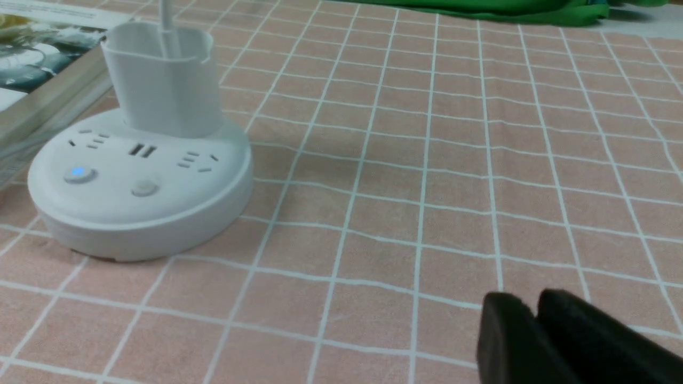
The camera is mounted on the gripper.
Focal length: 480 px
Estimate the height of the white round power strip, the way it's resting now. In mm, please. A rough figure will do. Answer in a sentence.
It's 33 millimetres tall.
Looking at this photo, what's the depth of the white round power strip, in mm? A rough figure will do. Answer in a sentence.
Its depth is about 285 millimetres.
